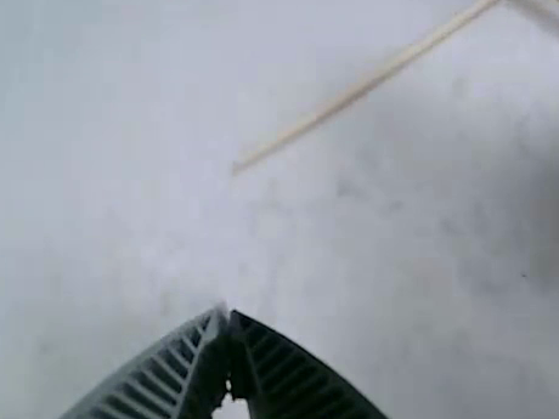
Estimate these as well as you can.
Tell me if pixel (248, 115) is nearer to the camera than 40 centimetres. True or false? true
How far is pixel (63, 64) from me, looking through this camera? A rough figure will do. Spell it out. thirty centimetres
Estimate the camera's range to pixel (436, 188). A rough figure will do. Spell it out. twenty-two centimetres
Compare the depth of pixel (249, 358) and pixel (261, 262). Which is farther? pixel (261, 262)
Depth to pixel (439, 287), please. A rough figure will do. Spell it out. twenty centimetres
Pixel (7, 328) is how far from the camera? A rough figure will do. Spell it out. twenty-three centimetres
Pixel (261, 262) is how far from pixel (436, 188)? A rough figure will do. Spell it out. seven centimetres
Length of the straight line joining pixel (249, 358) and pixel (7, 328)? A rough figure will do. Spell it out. sixteen centimetres
